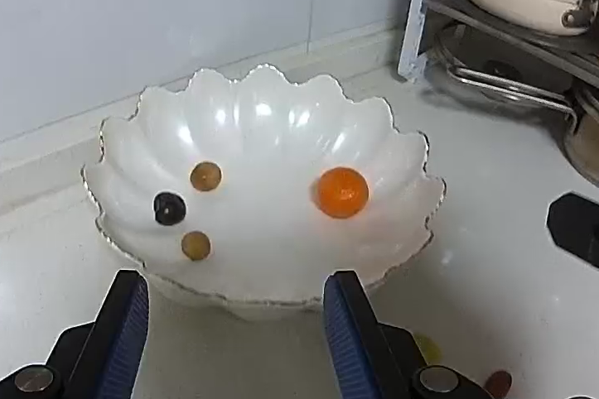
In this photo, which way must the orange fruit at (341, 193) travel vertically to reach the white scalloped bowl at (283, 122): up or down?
up
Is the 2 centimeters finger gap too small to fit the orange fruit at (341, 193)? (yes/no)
Yes.
